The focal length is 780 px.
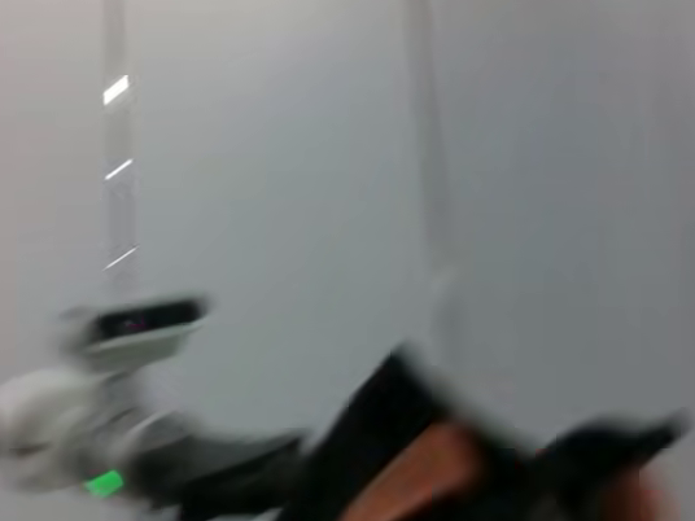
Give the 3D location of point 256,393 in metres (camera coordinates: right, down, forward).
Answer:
(-0.092, 0.135, 0.796)

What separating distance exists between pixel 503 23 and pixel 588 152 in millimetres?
175

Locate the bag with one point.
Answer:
(454, 495)

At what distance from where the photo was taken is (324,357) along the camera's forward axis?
0.80m

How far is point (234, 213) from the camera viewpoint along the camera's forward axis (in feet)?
2.73

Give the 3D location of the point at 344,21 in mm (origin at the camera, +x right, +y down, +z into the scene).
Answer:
(-3, -254, 838)

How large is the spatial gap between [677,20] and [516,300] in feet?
0.92

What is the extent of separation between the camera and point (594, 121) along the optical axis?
0.71 meters

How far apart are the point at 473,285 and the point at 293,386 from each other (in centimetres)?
20.8

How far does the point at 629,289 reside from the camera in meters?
0.69

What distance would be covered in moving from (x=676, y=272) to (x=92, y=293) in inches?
22.51

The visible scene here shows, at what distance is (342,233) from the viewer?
0.82m

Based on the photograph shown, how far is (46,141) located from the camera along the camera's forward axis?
860mm

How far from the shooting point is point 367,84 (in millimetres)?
828

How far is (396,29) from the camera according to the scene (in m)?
0.83
